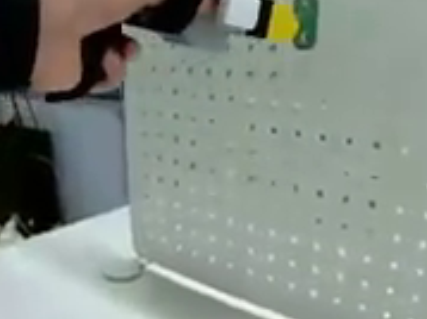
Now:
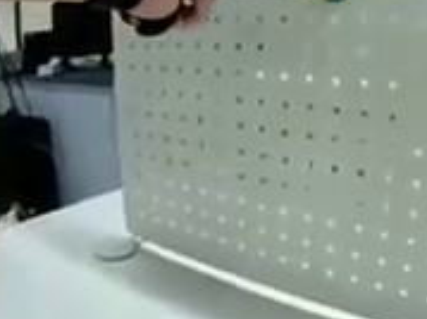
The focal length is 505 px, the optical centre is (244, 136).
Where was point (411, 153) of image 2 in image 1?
[421, 186]
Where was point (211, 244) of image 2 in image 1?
[218, 268]
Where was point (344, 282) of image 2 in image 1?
[353, 310]
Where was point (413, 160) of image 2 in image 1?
[423, 193]
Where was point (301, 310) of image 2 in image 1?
out of view
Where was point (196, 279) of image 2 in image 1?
[203, 303]
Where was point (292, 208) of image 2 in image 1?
[302, 236]
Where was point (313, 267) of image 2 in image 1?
[322, 295]
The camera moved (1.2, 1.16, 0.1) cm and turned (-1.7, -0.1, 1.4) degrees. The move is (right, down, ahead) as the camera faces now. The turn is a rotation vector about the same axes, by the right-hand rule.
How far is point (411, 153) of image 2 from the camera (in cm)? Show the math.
Match in image 1: (421, 186)
Lens distortion: too large to triangulate
Depth by eye ≈ 39.2 cm
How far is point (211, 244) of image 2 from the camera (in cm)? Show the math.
Match in image 1: (218, 268)
Lens distortion: small
Corrected for the turn = (218, 268) rotated by (1.7, 0.1, -1.4) degrees = (222, 253)
Parallax in x = 222 − 211 = 11 px
Pixels from centre = 222 − 244 = -22 px
Depth = (focal length × move right − pixels from centre × move ahead) ÷ parallax = (505 × 1.2 − (-22) × 0.1) ÷ 11 = (606 − (-2.2)) ÷ 11 = 608.2 ÷ 11 = 55.3 cm
